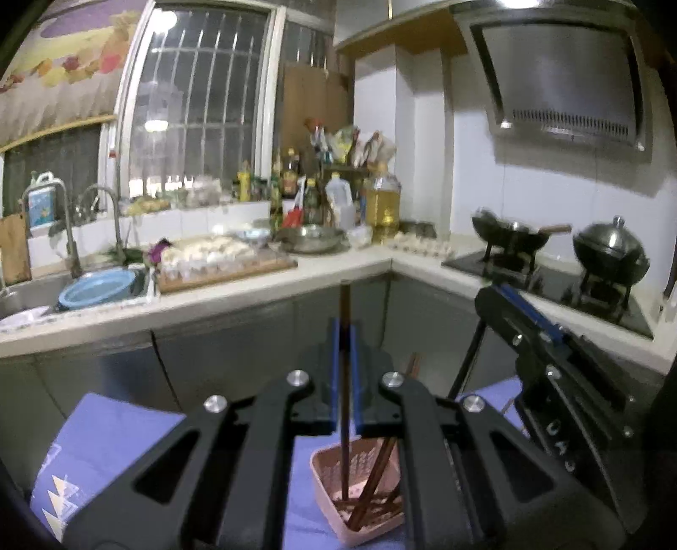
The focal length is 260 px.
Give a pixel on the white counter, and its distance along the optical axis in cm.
x=330, y=271, 72.9 cm
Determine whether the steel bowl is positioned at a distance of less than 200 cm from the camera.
yes
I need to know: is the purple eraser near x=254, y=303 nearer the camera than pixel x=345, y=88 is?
no purple eraser in view
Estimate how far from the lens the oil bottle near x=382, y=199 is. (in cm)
104.6 cm
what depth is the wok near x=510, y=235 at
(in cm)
67.3 cm
